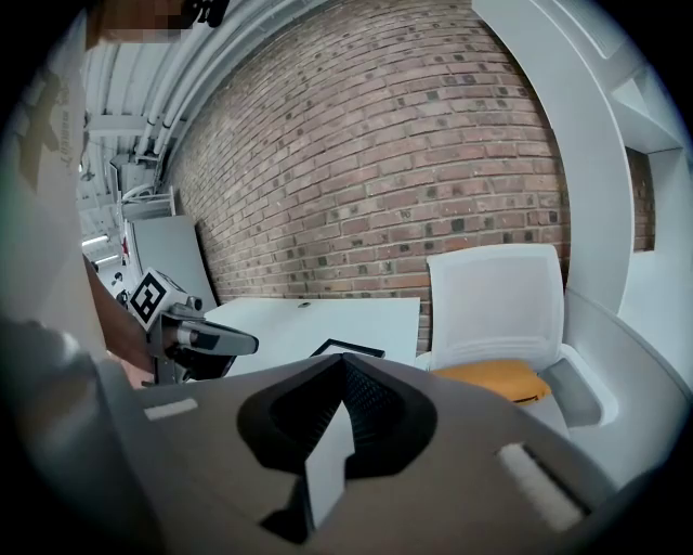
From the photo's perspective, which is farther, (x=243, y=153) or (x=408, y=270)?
(x=243, y=153)

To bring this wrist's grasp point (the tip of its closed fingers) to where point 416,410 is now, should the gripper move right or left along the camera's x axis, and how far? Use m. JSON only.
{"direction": "right", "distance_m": 0.032}

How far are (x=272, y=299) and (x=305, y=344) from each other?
1.873 feet

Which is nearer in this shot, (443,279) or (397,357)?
(397,357)

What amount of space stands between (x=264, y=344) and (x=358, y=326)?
295mm

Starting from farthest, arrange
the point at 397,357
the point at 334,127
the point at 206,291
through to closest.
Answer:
the point at 206,291 → the point at 334,127 → the point at 397,357

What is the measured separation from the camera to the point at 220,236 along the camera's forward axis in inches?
39.90

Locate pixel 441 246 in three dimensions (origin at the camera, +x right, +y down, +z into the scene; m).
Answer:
(0.328, -0.100, 0.502)

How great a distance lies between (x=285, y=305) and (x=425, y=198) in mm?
746

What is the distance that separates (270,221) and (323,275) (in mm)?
400

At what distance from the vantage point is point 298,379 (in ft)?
0.221

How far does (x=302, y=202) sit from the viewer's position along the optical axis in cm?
66.4

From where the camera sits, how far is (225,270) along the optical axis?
1.098 m

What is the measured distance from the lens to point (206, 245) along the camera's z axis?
115.6cm

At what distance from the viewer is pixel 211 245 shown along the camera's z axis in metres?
1.107

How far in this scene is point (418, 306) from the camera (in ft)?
1.616

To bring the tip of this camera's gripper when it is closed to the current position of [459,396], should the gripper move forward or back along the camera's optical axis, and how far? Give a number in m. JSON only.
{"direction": "back", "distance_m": 0.058}

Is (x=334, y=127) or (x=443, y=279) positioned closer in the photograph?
(x=443, y=279)

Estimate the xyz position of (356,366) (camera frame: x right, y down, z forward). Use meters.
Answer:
(0.007, 0.050, 0.083)

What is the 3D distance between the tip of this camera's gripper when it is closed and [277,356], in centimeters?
36.5

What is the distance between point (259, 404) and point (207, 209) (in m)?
1.541

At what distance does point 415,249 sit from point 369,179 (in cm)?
29.9

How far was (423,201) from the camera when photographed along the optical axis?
1.583ft

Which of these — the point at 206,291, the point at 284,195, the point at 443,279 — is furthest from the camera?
the point at 206,291

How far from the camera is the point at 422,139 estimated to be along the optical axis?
0.415m

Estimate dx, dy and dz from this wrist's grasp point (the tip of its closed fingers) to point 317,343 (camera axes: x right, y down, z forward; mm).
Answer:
(-66, 129, 314)

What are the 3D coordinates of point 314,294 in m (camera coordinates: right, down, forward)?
(-0.147, 0.090, 0.787)
